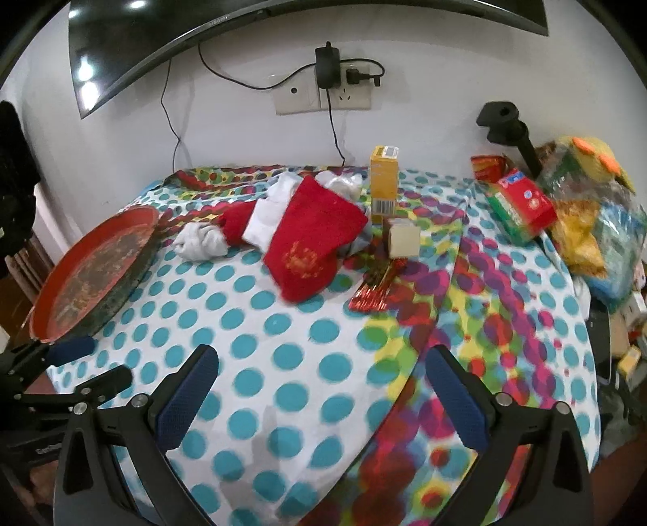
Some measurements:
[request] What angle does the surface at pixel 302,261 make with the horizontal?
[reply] approximately 51 degrees
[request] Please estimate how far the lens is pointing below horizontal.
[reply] approximately 42 degrees
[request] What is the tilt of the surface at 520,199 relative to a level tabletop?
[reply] approximately 45 degrees
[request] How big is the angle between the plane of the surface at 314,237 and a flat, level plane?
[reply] approximately 27 degrees
